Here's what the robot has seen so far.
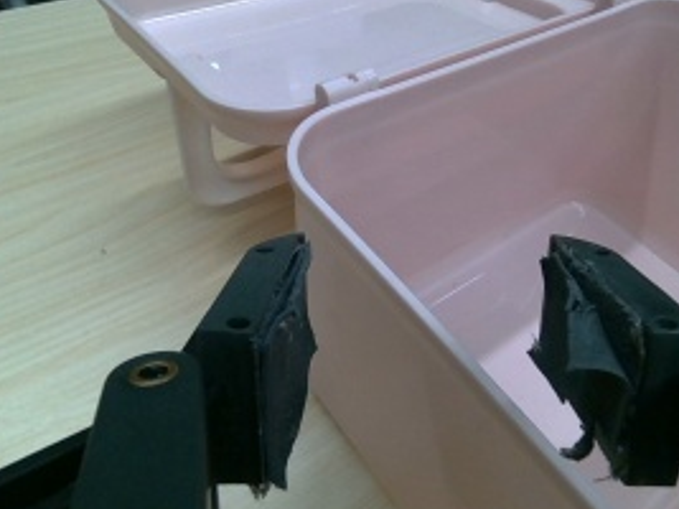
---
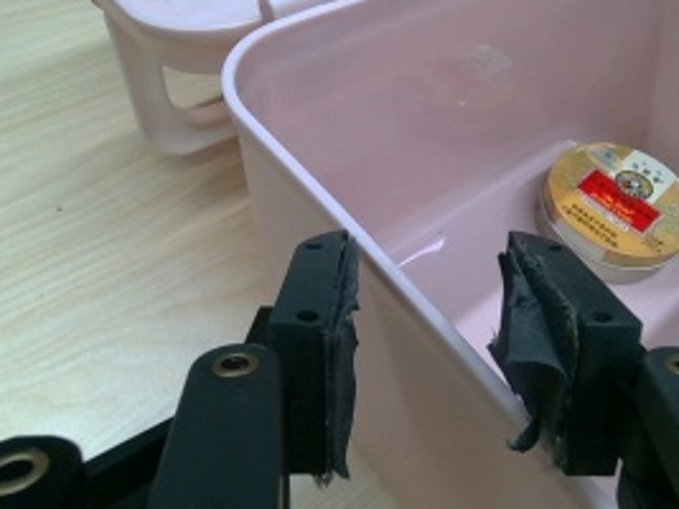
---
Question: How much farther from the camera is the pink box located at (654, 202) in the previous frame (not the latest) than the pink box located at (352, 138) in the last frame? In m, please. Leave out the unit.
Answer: 0.088

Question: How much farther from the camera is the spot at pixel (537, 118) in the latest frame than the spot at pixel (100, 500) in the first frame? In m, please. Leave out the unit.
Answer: 0.213

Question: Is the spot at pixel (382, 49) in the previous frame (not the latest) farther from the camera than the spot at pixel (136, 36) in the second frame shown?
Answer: Yes.

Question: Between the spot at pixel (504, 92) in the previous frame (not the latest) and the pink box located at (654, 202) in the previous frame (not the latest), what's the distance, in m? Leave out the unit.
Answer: 0.134

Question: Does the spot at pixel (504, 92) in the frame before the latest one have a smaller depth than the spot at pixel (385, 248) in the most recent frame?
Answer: Yes.

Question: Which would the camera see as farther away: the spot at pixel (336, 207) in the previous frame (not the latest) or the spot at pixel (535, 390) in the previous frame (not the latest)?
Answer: spot at pixel (535, 390) in the previous frame (not the latest)

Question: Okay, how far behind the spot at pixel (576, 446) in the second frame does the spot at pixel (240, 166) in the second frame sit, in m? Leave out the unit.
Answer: 0.214

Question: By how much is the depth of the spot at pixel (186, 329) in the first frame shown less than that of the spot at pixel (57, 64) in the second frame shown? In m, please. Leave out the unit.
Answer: 0.069

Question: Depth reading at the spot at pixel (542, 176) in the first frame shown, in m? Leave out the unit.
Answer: 0.284

